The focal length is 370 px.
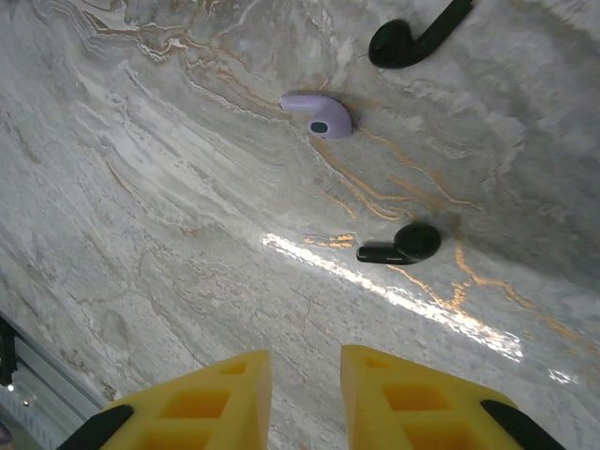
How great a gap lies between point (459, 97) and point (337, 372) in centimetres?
12.3

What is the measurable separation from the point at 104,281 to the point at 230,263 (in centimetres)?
11.5

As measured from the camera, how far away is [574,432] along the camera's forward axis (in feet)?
0.398

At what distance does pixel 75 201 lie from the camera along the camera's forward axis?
23.9 centimetres

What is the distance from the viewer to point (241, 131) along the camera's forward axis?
16.1cm

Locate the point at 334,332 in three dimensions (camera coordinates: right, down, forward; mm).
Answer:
(14, 47, 160)

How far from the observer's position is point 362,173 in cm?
13.8

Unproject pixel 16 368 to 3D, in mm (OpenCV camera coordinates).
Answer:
(-280, 141, 357)

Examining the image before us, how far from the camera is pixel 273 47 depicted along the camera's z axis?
0.475 feet

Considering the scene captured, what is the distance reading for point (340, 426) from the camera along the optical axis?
170 millimetres

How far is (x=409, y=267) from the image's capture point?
0.137m

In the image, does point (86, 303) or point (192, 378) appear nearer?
point (192, 378)

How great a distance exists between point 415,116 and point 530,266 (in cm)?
6.2

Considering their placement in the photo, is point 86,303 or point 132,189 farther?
point 86,303

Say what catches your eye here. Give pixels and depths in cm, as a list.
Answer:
- pale lilac earbud (320,115): 12.8 cm
- grey marble table (141,234): 21.2 cm

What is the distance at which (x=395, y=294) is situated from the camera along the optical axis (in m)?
0.142

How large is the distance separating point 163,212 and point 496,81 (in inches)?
6.48

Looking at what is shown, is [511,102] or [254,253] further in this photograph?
[254,253]
